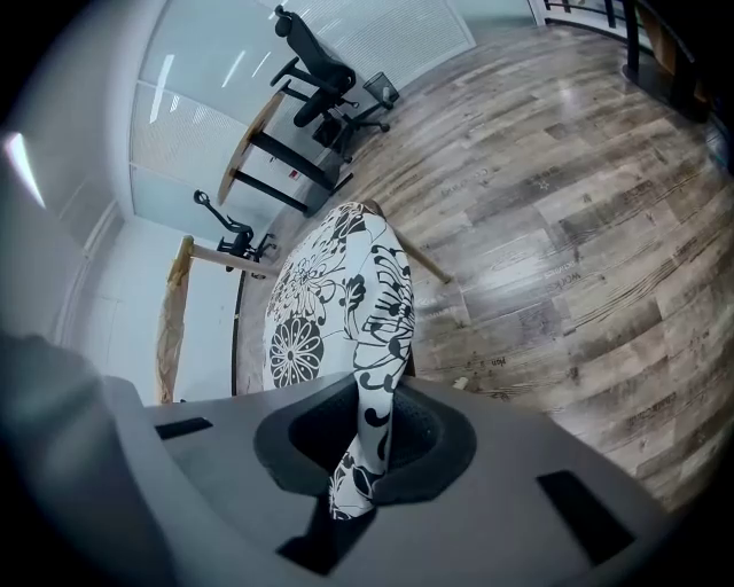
Input: From where this photo was taken, how far away is the point at (427, 372)?
Output: 532 mm
Input: Order the point at (224, 321) and the point at (457, 177) by distance to the camera: which is closest?
Output: the point at (457, 177)
Input: Distance of the point at (259, 350) from the lens?
Output: 1679 mm
Input: Give me the depth of the point at (510, 392).
Output: 357 mm
Input: The point at (258, 242) is how far from the camera?
Output: 2747 mm
